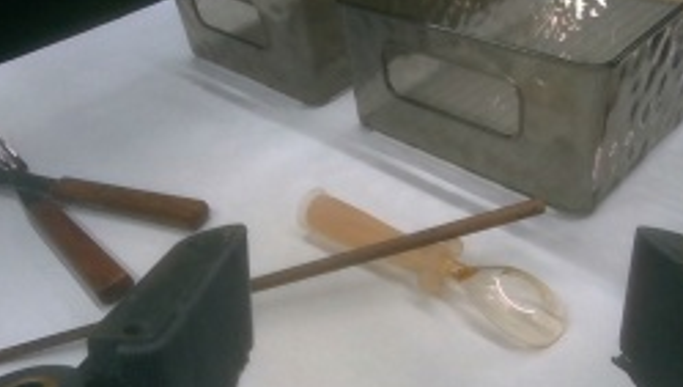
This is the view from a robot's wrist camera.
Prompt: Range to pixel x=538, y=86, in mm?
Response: 240

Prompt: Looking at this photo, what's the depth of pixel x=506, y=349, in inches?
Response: 8.6

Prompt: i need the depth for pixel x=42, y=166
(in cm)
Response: 37.7

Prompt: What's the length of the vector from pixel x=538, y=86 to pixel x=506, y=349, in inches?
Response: 4.2

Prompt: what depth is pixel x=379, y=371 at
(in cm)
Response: 22.0

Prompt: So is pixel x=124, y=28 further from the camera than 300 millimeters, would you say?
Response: Yes

